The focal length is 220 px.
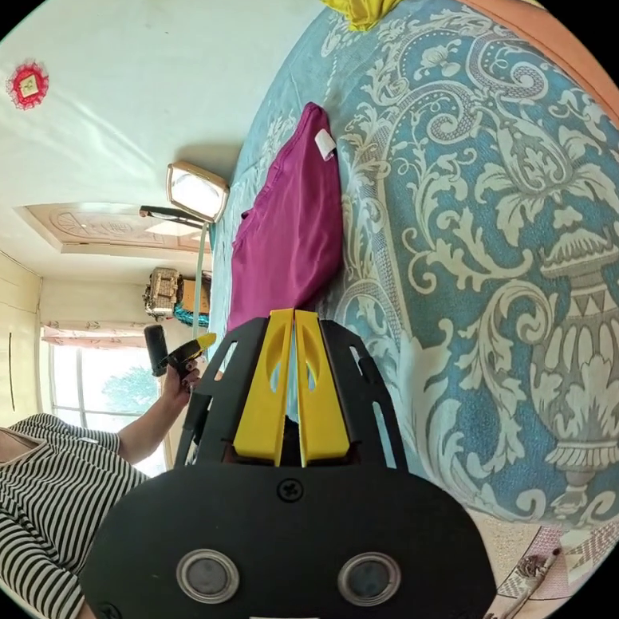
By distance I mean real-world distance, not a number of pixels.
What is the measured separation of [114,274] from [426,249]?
10.918 ft

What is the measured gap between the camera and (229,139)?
78.7cm

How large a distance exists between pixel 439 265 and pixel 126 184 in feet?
5.081

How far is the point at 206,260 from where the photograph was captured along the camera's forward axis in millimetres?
2287

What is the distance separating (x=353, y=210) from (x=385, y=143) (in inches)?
2.85

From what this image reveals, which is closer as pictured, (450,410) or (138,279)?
(450,410)

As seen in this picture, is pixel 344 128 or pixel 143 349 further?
pixel 143 349

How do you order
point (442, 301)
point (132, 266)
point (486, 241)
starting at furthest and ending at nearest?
point (132, 266)
point (442, 301)
point (486, 241)

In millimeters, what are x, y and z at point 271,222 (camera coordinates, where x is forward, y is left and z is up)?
(409, 72, 169)

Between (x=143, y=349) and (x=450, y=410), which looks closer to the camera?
(x=450, y=410)

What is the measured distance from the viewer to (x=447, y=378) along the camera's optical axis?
0.109 m

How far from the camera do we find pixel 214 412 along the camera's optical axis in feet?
0.210

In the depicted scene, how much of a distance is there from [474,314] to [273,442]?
0.115 m

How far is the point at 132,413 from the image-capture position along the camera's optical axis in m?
2.561

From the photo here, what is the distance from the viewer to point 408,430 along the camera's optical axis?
4.74 inches

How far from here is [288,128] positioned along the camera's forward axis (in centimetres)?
39.3

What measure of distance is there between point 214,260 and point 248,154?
68.8 cm

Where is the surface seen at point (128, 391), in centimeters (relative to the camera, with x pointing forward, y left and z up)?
(257.1, 277.5, -125.1)

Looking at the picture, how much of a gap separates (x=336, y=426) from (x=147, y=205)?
1.701 m

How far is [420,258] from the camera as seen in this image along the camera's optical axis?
134mm

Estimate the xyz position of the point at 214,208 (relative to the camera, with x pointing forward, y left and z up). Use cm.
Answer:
(112.3, 53.4, 57.9)

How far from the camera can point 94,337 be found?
222.3 cm

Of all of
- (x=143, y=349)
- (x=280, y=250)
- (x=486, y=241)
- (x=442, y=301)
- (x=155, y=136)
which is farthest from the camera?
(x=143, y=349)
